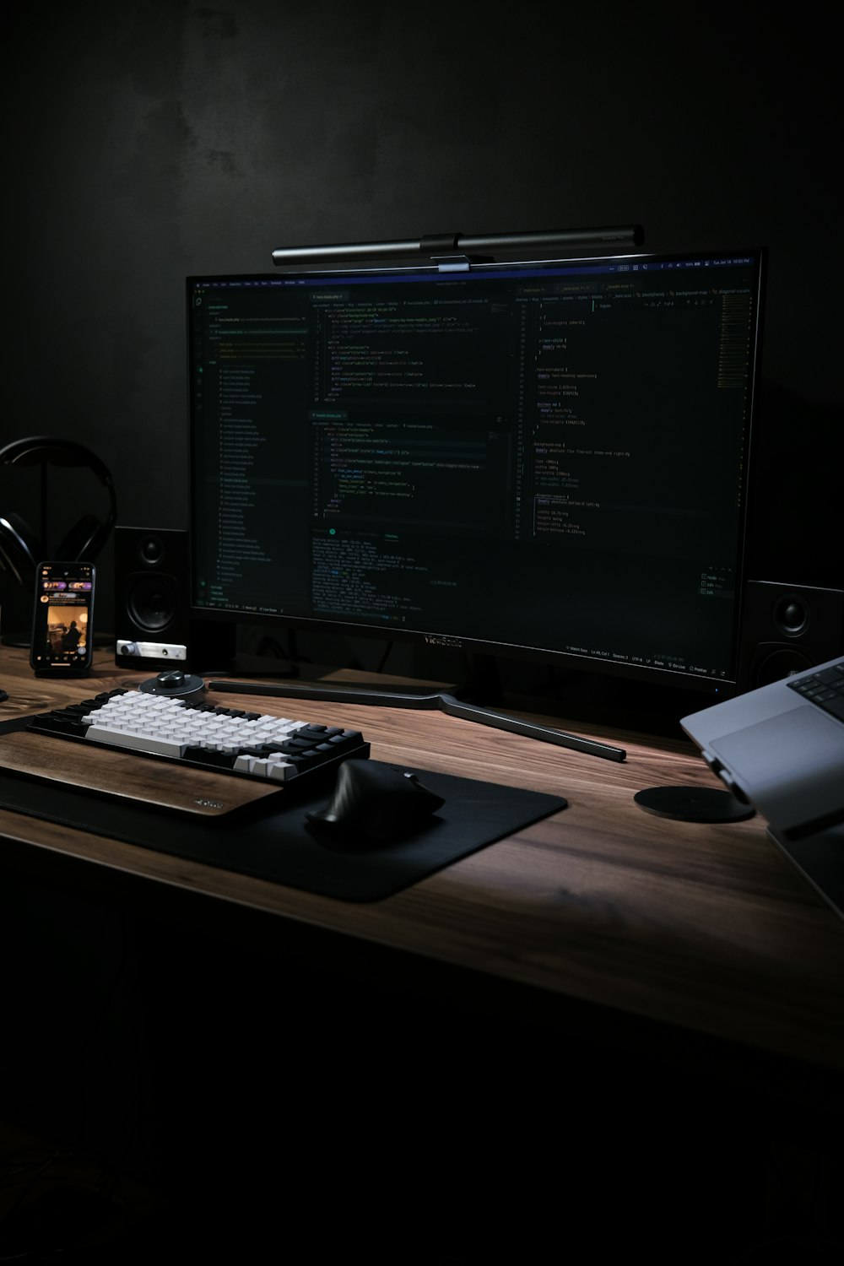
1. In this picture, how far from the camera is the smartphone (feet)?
7.2 feet
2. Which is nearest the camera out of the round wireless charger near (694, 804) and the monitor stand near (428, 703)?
the round wireless charger
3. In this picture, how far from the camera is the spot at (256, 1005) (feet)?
7.2 feet
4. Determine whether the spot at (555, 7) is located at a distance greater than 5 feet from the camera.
yes
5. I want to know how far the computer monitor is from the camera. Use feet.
6.4 feet
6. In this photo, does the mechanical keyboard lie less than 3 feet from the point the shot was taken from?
no
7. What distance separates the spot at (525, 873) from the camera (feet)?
5.1 feet
